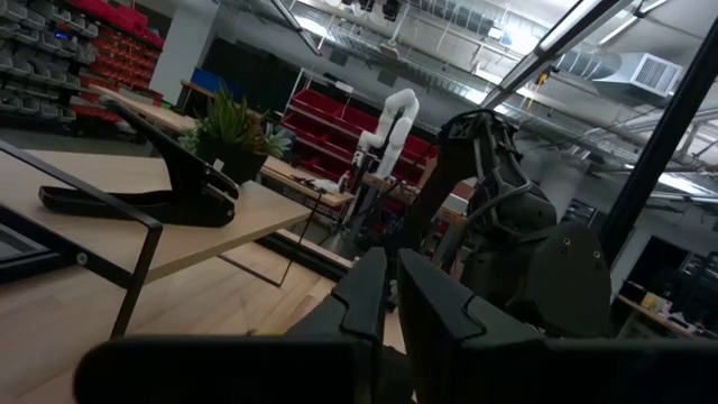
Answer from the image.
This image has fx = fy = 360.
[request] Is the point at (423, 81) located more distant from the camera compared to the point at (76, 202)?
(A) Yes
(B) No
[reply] (A) Yes
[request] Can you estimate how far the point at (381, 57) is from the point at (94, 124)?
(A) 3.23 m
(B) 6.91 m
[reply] (A) 3.23 m
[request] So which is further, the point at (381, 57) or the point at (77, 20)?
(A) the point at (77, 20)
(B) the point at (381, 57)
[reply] (B) the point at (381, 57)
